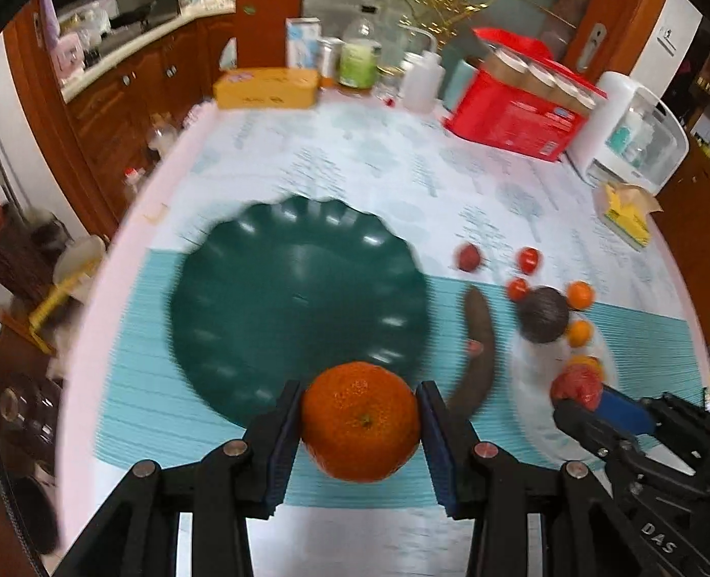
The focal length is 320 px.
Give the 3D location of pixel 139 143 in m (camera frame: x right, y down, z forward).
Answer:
(-1.010, -0.706, 1.114)

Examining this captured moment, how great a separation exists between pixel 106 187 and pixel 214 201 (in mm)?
1077

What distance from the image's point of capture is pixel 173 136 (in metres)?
1.272

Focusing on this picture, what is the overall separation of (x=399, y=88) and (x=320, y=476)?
0.633 m

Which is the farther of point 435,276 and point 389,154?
point 389,154

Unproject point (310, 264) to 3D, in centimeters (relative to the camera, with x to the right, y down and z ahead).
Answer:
(-4.3, -2.3, 30.2)

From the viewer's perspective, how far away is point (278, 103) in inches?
18.29

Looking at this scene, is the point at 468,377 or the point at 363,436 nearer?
the point at 363,436

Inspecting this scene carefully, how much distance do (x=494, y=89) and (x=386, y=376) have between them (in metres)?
0.496

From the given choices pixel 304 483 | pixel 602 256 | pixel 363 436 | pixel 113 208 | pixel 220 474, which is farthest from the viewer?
pixel 113 208

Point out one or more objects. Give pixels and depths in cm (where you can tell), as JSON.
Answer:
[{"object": "white appliance", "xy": [629, 133]}, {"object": "dark green scalloped plate", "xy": [296, 302], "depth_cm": 27.9}]

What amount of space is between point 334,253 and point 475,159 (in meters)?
0.332

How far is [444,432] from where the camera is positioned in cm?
8.1

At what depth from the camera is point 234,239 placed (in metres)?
0.293

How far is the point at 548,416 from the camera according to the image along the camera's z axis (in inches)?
10.23

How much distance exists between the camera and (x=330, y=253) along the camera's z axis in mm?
313

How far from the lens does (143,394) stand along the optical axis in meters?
0.218

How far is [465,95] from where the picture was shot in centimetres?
43.7
